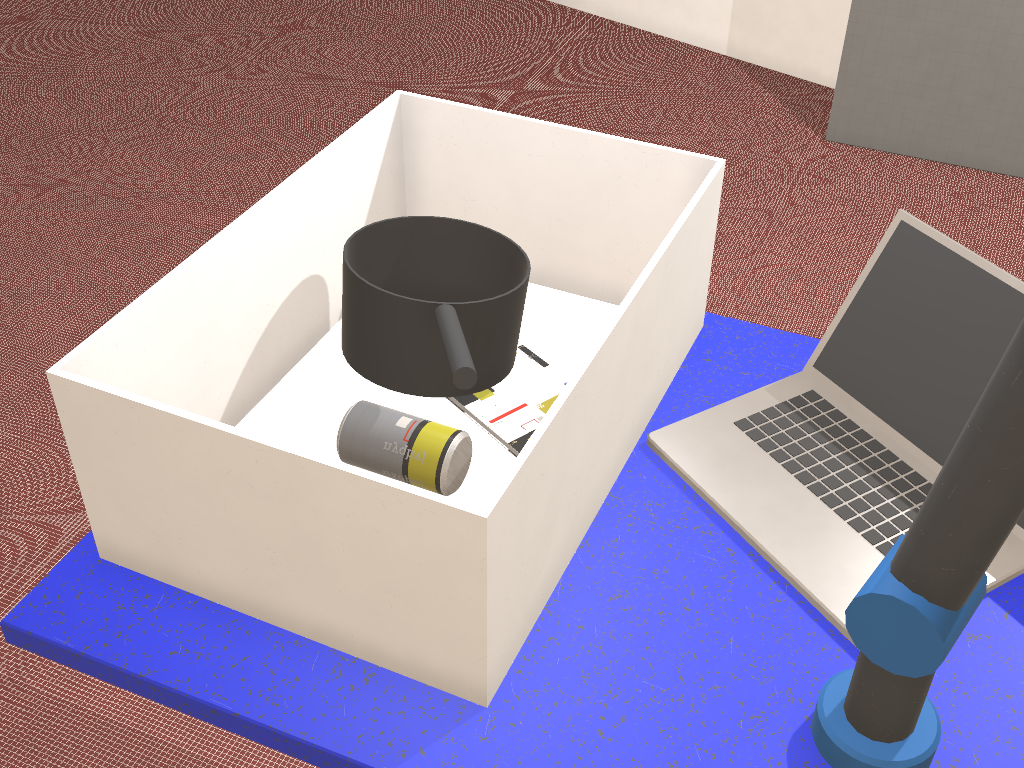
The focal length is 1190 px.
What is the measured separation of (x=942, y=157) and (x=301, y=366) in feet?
7.837

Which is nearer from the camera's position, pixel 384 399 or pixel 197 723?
pixel 384 399

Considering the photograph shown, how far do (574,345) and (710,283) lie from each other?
142.1 centimetres

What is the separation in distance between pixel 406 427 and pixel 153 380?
0.240 m

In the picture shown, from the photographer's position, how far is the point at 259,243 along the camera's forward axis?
47.62 inches

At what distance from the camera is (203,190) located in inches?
119.90

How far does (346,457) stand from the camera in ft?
3.882

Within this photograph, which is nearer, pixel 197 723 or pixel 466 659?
pixel 466 659

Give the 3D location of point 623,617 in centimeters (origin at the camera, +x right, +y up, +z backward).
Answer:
(10.0, -20.8, -106.7)

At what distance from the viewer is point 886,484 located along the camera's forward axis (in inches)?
46.83

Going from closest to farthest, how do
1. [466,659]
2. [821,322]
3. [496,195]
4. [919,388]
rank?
[466,659], [919,388], [496,195], [821,322]

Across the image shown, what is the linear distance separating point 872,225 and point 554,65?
1207mm

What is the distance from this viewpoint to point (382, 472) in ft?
3.857

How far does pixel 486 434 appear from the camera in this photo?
4.119 ft

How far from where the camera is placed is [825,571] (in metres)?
1.097

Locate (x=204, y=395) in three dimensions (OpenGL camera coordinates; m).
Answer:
(-0.307, -0.011, -1.191)

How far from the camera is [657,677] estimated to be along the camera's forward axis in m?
1.015
